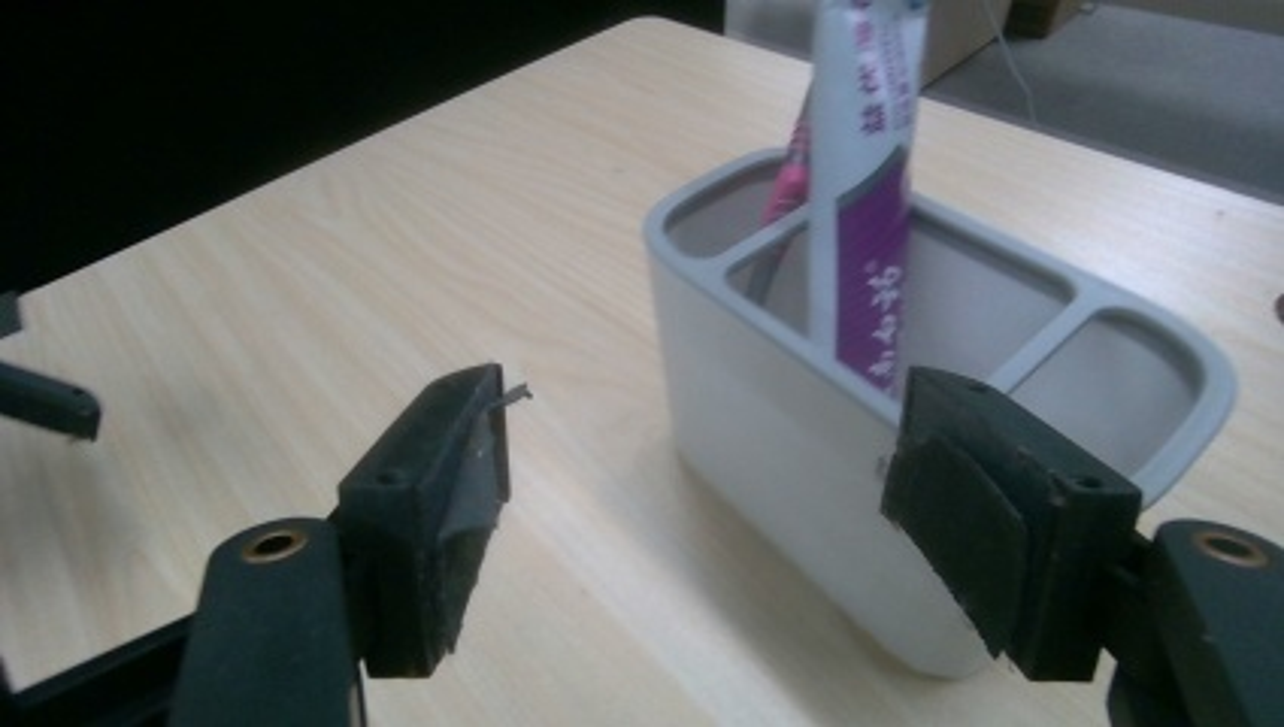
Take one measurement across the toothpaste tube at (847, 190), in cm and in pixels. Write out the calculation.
Physical size ≈ 2.8 cm
Opposite edges: (813, 188), (907, 195)
Apparent size = √((907 − 813)² + (195 − 188)²) = 94 px
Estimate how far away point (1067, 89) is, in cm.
174.8
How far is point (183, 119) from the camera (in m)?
0.539
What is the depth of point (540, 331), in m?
0.340
